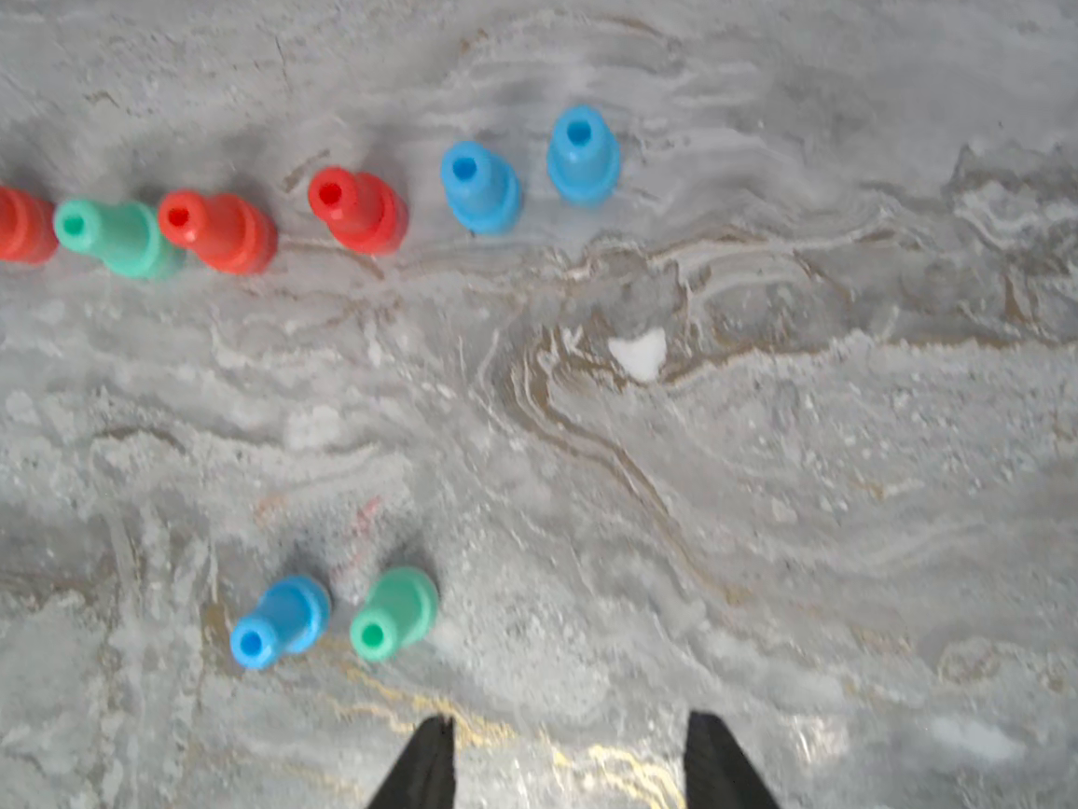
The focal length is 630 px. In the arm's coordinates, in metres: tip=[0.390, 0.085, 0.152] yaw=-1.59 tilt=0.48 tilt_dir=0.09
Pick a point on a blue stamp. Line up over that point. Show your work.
Blue stamp: pixel (282, 622)
Where the gripper would land: (601, 546)
Error right in the picture ≈ -0.111 m
Error up in the picture ≈ -0.022 m
Picture right, in the arm's axes = (cos(yaw), sin(yaw)) = (cos(-1.59), sin(-1.59)) = (-0.019, -1.000)
Picture up, in the arm's axes = (-sin(yaw), cos(yaw)) = (1.000, -0.019)
Move = error right × picture right + error up × picture up = -0.111 × (-0.019, -1.000) + (-0.022) × (1.000, -0.019) = (-0.020, 0.111) m
New position = tip + move = (0.390, 0.085) + (-0.020, 0.111) = (0.370, 0.196) m
Distance to move = √((-0.020)² + 0.111²) = 0.113 m
Lined up to begin with (within 0.02 m)? 0.113 ≥ 0.02, so no
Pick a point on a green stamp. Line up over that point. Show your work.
Green stamp: pixel (393, 614)
Where the gripper would land: (601, 546)
Error right in the picture ≈ -0.069 m
Error up in the picture ≈ -0.017 m
Picture right, in the arm's axes = (cos(yaw), sin(yaw)) = (cos(-1.59), sin(-1.59)) = (-0.019, -1.000)
Picture up, in the arm's axes = (-sin(yaw), cos(yaw)) = (1.000, -0.019)
Move = error right × picture right + error up × picture up = -0.069 × (-0.019, -1.000) + (-0.017) × (1.000, -0.019) = (-0.016, 0.069) m
New position = tip + move = (0.390, 0.085) + (-0.016, 0.069) = (0.374, 0.154) m
Distance to move = √((-0.016)² + 0.069²) = 0.071 m
Lined up to begin with (within 0.02 m)? 0.071 ≥ 0.02, so no
